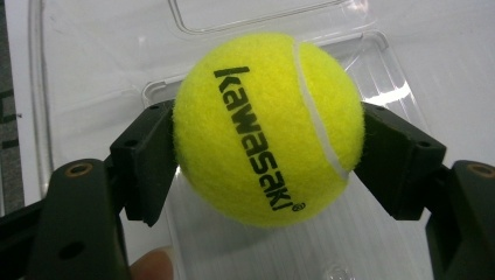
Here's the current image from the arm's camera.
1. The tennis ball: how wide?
6.6 centimetres
